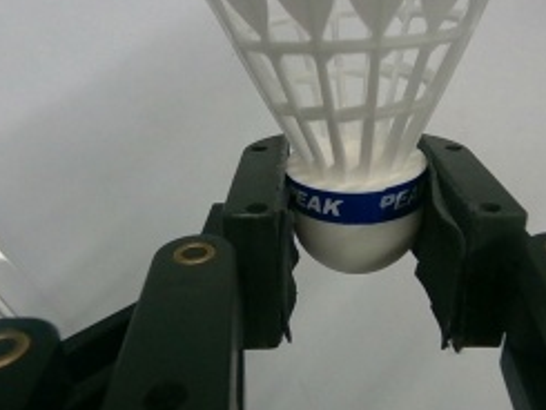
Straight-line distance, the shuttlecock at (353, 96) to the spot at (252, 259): 32 millimetres.
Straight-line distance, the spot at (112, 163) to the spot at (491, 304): 147 millimetres.
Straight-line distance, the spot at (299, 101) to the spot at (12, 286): 135 millimetres.
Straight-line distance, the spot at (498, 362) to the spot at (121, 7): 212 millimetres.
